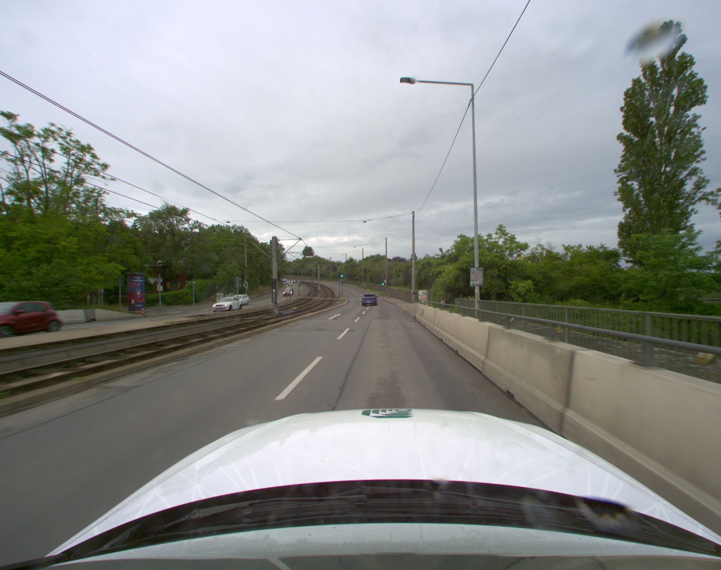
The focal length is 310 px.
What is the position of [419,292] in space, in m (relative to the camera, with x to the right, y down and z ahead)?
(7.27, 0.94, 36.93)

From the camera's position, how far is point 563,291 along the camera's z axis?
80.2 feet

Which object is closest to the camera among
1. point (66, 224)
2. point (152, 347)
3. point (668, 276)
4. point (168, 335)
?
point (152, 347)

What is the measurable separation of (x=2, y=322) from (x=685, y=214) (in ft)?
155

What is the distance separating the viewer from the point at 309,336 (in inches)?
449

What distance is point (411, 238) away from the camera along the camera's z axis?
123 ft

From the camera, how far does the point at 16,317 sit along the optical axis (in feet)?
45.6

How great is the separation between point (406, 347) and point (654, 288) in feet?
87.7

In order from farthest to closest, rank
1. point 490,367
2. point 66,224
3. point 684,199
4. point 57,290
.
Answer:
point 684,199 → point 66,224 → point 57,290 → point 490,367

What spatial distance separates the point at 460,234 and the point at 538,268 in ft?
26.1

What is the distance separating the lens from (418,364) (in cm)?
644

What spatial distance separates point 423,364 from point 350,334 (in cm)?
515

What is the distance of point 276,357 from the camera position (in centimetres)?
767

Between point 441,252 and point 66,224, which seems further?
point 441,252

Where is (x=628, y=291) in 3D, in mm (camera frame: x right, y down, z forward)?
(19038, 459, 20505)

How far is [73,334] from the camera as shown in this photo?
1381cm

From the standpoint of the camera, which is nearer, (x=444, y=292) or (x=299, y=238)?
(x=444, y=292)

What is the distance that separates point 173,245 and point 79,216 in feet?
105

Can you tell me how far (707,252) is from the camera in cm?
1968

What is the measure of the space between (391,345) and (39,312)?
15742 millimetres

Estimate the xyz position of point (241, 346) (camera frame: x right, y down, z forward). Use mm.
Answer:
(-3449, 1788, 9326)

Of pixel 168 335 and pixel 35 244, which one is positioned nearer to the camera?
pixel 168 335

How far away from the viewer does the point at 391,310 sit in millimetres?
25468
